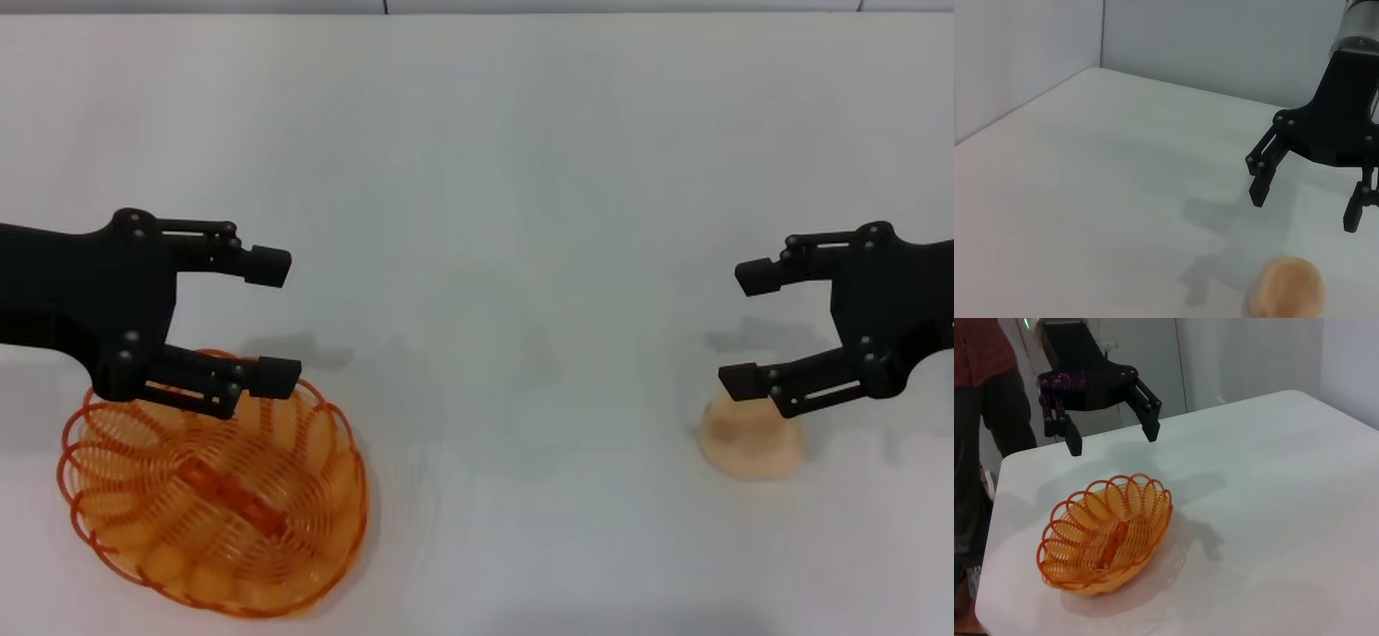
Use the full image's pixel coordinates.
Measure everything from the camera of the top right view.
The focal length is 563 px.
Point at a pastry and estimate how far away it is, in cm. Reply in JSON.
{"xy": [1287, 295], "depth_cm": 45.8}
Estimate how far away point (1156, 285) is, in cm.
47.4
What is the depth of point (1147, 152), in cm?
69.2
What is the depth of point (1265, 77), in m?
0.917
